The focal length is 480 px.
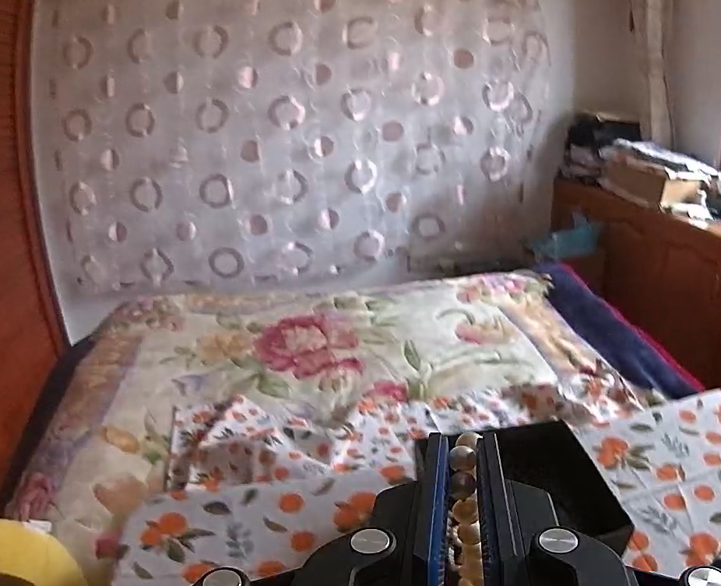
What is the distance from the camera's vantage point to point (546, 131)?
211.6cm

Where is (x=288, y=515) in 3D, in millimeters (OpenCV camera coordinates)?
(-65, 178, 360)

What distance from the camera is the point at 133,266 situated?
2.02 meters

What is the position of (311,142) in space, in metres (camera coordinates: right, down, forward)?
(-0.230, -0.642, 1.990)

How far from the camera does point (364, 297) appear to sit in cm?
142.1

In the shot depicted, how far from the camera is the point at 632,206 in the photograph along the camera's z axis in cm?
168.1

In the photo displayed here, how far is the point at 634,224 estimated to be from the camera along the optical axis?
1685 millimetres

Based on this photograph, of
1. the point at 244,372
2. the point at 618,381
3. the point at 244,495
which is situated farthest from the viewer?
the point at 244,372

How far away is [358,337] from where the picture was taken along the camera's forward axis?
120.5cm

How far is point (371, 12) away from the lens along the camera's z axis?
5.954ft

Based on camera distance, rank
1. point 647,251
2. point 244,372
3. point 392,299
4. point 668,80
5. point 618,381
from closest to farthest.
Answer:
point 618,381
point 244,372
point 392,299
point 647,251
point 668,80

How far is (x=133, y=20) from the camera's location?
1.65 meters

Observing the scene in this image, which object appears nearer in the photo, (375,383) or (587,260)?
(375,383)

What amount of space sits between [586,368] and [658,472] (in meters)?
0.69

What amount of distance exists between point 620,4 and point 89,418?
275.6 cm

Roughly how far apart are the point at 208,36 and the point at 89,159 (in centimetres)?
71.7

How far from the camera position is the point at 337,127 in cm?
198.9

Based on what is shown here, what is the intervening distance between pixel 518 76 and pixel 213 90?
1357 mm

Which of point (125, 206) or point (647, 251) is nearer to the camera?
point (647, 251)

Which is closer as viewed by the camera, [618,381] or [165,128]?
[618,381]

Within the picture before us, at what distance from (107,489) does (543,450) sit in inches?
26.35

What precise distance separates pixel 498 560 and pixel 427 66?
2149 millimetres

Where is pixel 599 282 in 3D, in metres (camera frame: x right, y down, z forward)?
(1.026, -0.057, 1.894)
